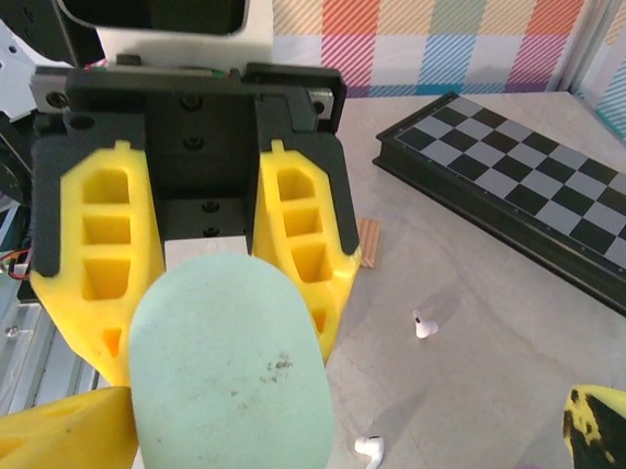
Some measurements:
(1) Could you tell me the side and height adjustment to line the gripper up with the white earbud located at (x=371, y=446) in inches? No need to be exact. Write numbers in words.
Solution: right by one inch, down by eight inches
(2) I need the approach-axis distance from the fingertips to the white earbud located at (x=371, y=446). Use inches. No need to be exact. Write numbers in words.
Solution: six inches
